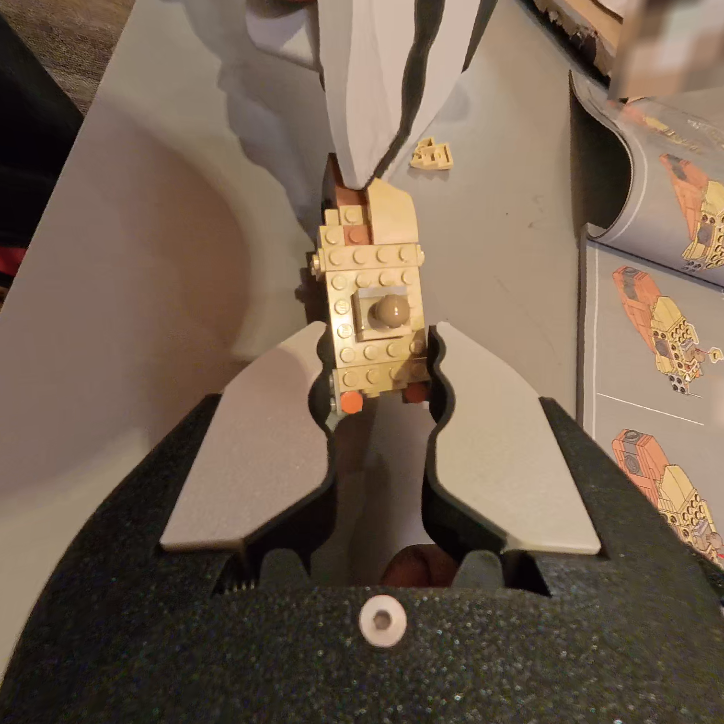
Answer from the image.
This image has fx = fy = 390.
- Estimate the true distance between point (362, 552) and point (219, 204). Answer in centimetres.
- 16cm
- How far into the scene is point (302, 462), counting from the camera, in centimetres?
- 8cm
- Which is nearer to us in this shot, point (253, 708) or point (353, 128)?
- Point (253, 708)
- Am I right that point (183, 407) is closer to the camera than point (219, 204), or not? True or false?
- True
- Please report the distance between the lens and point (34, 422). Answer in centimetres.
- 14cm
- Camera distance of point (362, 552), in centimetres?
- 15cm
